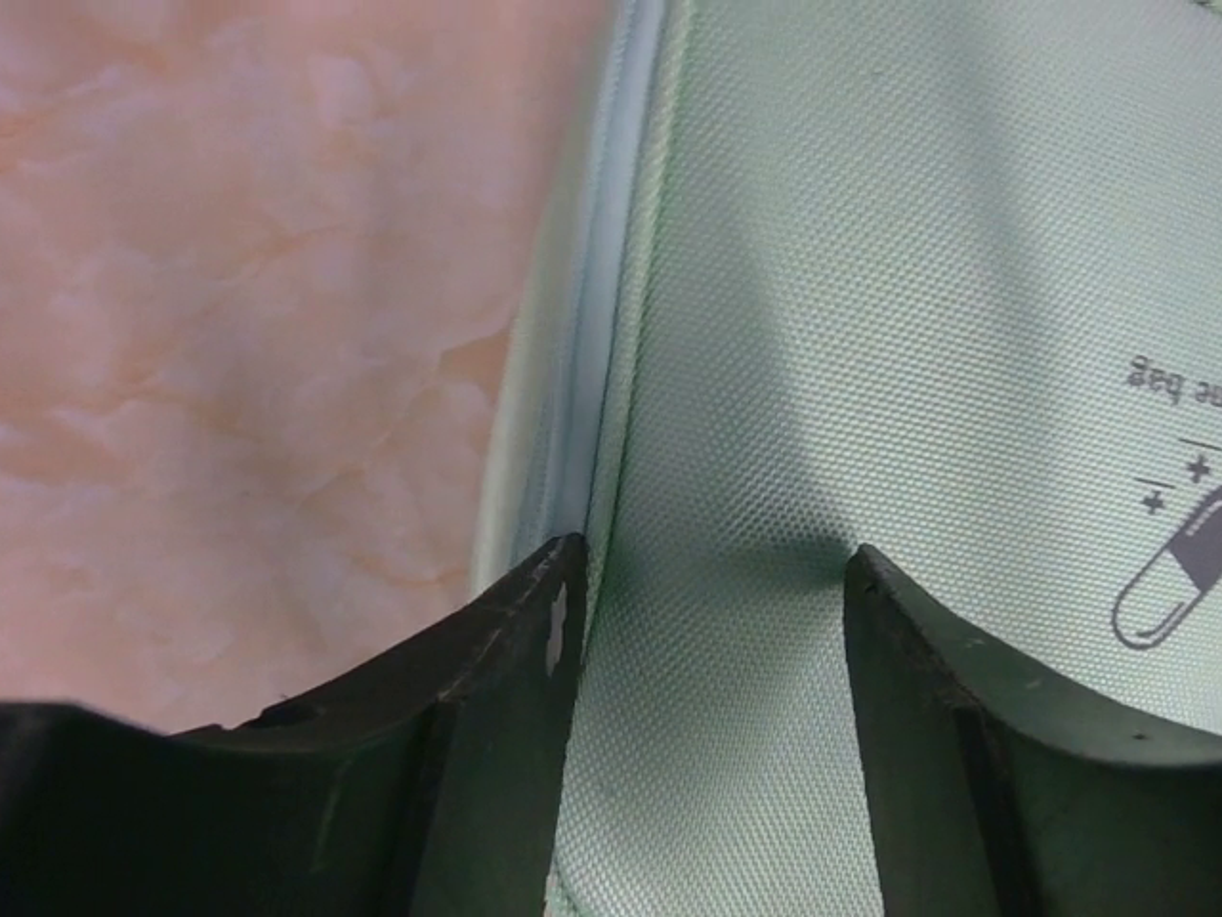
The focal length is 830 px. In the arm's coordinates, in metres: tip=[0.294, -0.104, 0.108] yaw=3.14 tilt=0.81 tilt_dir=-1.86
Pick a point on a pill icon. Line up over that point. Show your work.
Pill icon: at (1182, 568)
Where the gripper would land: (710, 565)
Offset right in the image ≈ 0.106 m
Offset up in the image ≈ -0.008 m
Image right, in the arm's axes = (cos(yaw), sin(yaw)) = (cos(3.14), sin(3.14)) = (-1.000, 0.002)
Image up, in the arm's axes = (-sin(yaw), cos(yaw)) = (-0.002, -1.000)
Move = offset right × image right + offset up × image up = 0.106 × (-1.000, 0.002) + (-0.008) × (-0.002, -1.000) = (-0.106, 0.008) m
Target = tip + move = (0.294, -0.104) + (-0.106, 0.008) = (0.188, -0.096) m
Length of the move = √((-0.106)² + 0.008²) = 0.106 m
Lined up before the move (within 0.02 m)? 0.106 ≥ 0.02, so no
